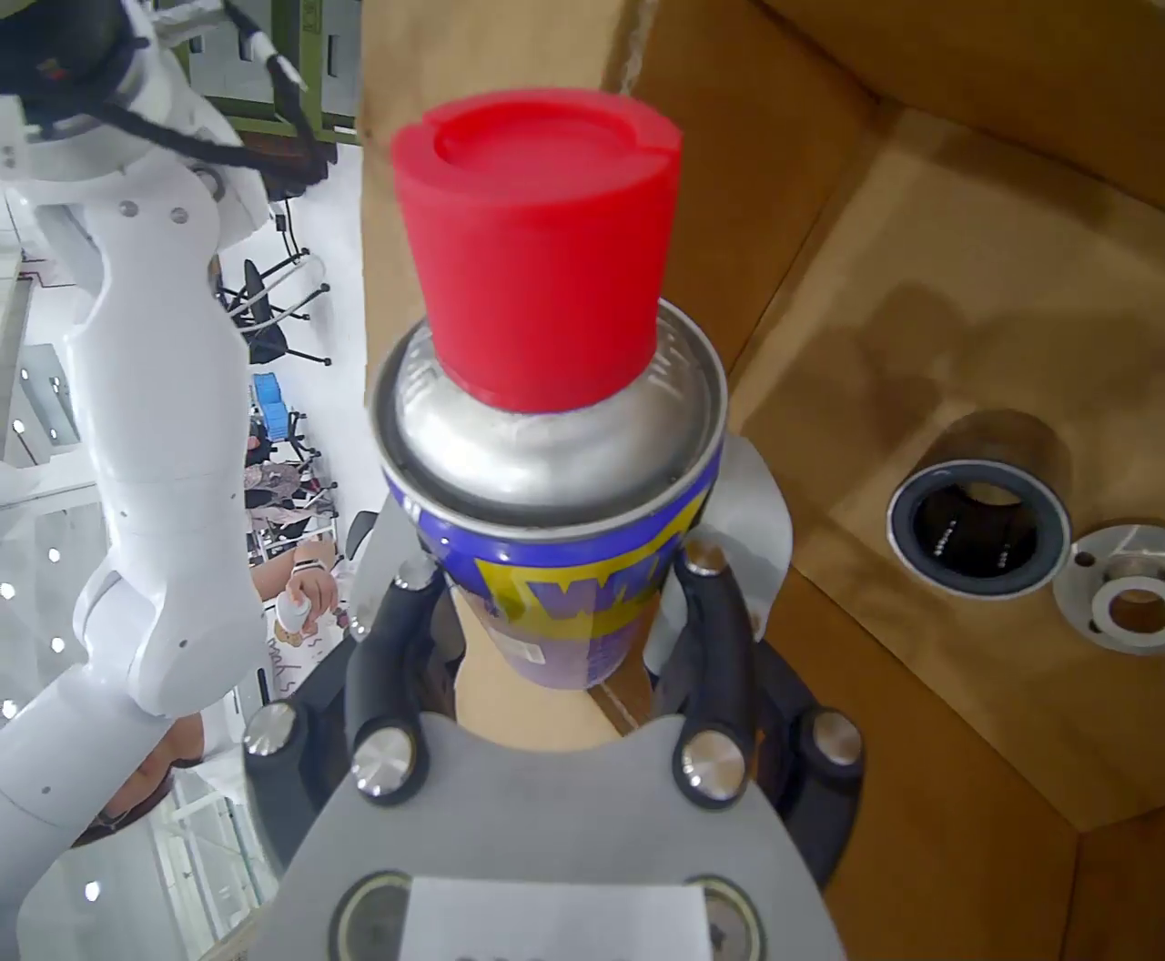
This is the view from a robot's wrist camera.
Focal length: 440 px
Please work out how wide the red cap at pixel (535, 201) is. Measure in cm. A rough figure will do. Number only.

3

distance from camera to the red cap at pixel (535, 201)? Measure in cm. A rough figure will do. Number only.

4

